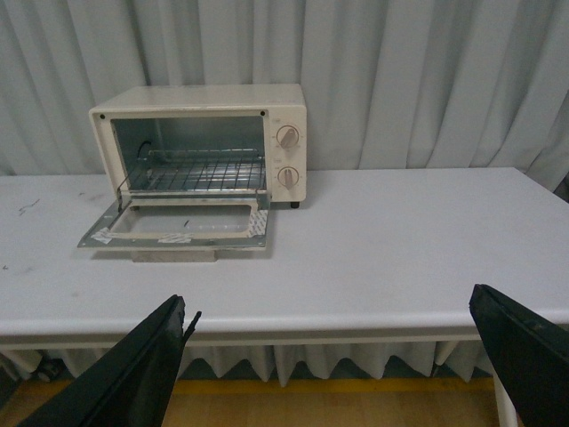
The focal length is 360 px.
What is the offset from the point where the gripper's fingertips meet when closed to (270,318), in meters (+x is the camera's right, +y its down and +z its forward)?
(-0.026, 0.107, 0.353)

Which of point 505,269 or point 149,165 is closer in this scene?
point 505,269

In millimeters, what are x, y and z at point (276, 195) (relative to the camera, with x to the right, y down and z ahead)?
(-15, -41, 649)

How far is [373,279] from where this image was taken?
50.6 centimetres

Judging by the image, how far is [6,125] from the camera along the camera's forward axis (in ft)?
2.497

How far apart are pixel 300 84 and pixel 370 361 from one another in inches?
29.26

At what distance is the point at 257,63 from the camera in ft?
2.232

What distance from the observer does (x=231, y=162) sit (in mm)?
765

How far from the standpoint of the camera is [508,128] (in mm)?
770

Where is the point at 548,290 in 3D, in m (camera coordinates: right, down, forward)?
(0.365, 0.100, 0.484)

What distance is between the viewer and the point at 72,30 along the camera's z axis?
0.664 meters

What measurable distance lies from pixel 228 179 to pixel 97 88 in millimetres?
320

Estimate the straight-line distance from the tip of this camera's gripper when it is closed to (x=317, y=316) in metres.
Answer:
0.372

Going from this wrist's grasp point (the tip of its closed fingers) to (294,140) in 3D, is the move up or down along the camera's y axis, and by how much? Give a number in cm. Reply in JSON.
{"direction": "up", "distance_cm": 15.6}

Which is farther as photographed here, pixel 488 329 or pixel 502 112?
pixel 502 112

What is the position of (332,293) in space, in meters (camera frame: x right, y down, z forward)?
(0.064, 0.103, 0.483)

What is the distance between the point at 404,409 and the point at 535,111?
82.8 centimetres

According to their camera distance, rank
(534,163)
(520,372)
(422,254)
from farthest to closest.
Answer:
(534,163) > (422,254) > (520,372)

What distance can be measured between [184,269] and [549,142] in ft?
2.714

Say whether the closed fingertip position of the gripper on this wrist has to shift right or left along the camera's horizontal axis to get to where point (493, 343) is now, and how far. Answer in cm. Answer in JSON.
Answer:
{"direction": "right", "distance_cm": 4.6}

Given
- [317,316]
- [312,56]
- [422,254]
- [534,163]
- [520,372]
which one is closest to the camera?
[520,372]

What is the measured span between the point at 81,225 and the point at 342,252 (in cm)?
47.1

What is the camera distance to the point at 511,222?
2.113ft

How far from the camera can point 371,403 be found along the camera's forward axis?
1.007 meters

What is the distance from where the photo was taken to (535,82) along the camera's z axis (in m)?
0.705

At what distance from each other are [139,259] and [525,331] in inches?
21.39
